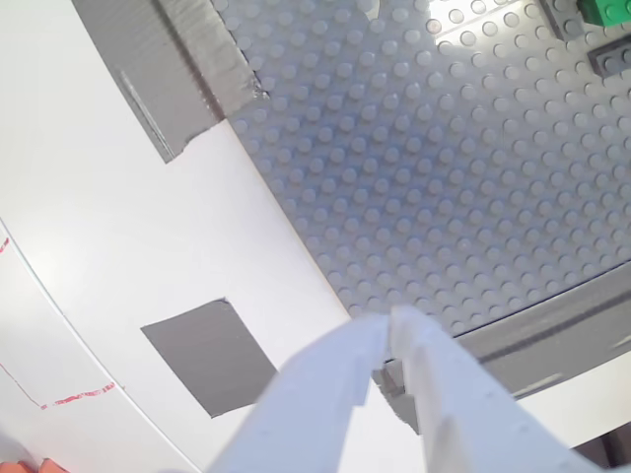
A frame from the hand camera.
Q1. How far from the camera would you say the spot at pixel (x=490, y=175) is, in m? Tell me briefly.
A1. From where the picture was taken, the spot at pixel (x=490, y=175) is about 0.177m away.

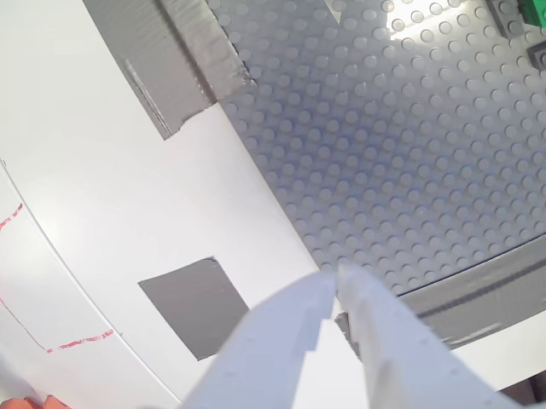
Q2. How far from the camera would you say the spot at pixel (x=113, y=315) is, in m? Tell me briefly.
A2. From where the picture was taken, the spot at pixel (x=113, y=315) is about 0.244m away.

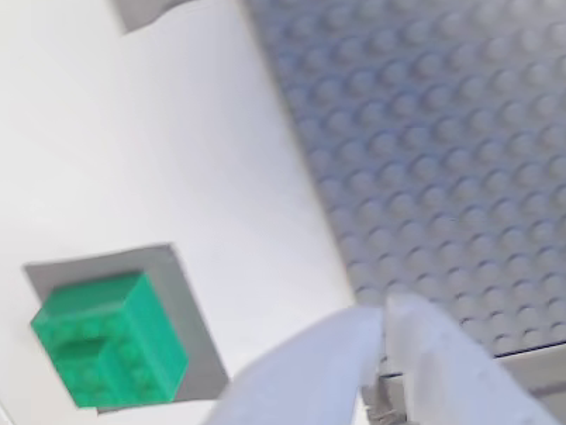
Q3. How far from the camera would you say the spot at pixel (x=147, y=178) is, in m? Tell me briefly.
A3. From where the picture was taken, the spot at pixel (x=147, y=178) is about 0.198m away.

